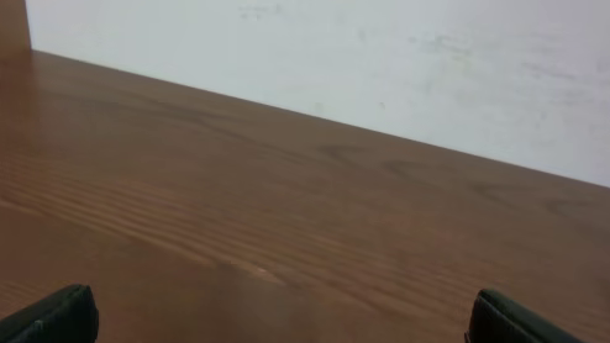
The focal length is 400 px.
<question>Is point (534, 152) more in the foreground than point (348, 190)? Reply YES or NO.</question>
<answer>NO</answer>
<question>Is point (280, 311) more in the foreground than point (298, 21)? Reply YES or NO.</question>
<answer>YES</answer>
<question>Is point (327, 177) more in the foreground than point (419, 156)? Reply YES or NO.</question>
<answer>YES</answer>
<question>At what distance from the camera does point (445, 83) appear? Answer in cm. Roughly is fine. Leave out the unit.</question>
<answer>57</answer>
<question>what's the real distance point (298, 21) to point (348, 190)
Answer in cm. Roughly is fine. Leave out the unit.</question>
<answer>26</answer>
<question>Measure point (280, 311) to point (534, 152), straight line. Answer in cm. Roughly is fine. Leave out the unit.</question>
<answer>48</answer>
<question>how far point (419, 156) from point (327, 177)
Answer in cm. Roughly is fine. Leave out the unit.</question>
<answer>17</answer>
